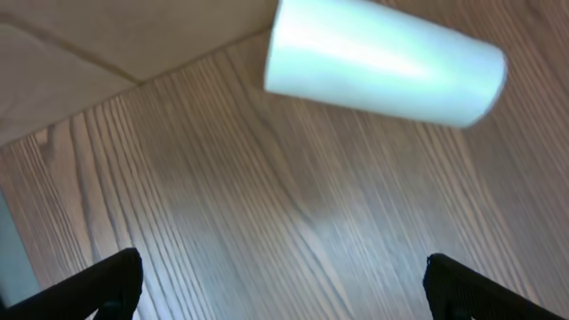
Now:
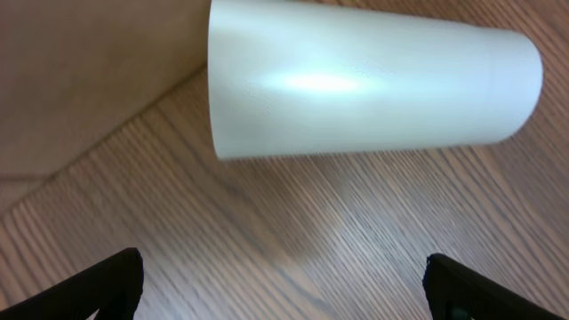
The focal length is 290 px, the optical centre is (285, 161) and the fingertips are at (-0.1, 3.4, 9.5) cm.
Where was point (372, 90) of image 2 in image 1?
[377, 64]
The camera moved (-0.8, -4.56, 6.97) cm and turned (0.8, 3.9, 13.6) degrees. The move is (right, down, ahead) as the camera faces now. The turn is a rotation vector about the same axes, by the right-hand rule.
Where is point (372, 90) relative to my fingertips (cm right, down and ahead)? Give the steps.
Match in image 1: (377, 64)
Lens distortion: small
With the camera's turn undone = (377, 64) rotated by (-0.8, -3.9, -13.6) degrees = (331, 54)
Parallax in x = 331 - 372 = -41 px
Pixels from centre = 331 - 285 = 46 px
Depth = (focal length * move right - pixels from centre * move ahead) / parallax = (290 * (-0.8) - 46 * 6.97) / (-41) = (-232 - 320.62) / (-41) = -552.62 / (-41) = 13.5 cm
Right of the camera = (x - centre x) * depth / focal length = (372 - 285) * 13.5 / 290 = 4.0 cm
Down from the camera = (y - centre y) * depth / focal length = (90 - 161) * 13.5 / 290 = -3.3 cm
From the fingertips = (right, down, depth) - fingertips = (4.0, -3.3, 13.5) - (-0.1, 3.4, 9.5) = (4.1, -6.7, 4.0) cm
Between the fingers? no
